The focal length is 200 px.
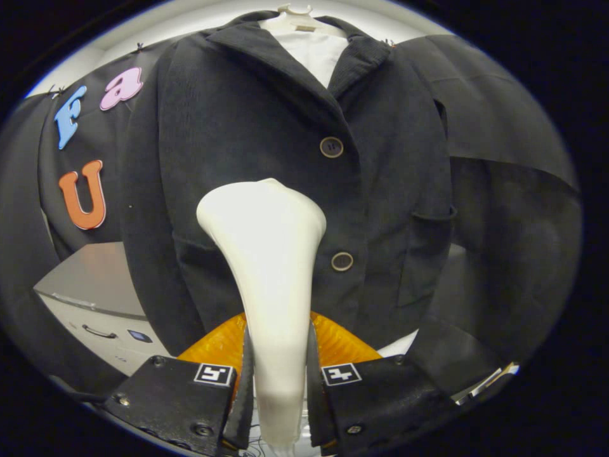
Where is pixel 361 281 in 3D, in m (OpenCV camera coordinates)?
(0.060, 0.063, 0.201)

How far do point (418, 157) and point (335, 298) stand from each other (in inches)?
8.13

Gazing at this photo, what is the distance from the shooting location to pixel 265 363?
0.089m

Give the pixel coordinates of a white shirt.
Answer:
(318, 54)

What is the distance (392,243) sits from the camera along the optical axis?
0.216 metres

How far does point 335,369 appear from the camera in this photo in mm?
66

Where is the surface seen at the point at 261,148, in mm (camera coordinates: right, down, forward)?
(-35, -80, 161)

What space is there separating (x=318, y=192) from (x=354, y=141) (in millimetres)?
65

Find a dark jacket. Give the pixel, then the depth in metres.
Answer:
(252, 127), 0.155 metres

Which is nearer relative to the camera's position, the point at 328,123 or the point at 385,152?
the point at 328,123

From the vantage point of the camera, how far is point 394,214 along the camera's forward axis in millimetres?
208

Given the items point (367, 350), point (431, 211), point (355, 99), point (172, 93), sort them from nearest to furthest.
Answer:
point (367, 350), point (172, 93), point (355, 99), point (431, 211)

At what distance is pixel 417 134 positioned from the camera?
0.196 meters

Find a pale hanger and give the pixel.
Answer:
(297, 14)

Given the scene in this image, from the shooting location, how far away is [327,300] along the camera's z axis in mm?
193

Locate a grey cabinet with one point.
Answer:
[90,292]

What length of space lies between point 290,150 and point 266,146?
21 mm

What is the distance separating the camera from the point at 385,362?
0.214 ft

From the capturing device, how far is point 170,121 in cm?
13.4

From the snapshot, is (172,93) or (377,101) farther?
(377,101)

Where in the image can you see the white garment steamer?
[268, 254]

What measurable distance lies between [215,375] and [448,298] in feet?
3.131
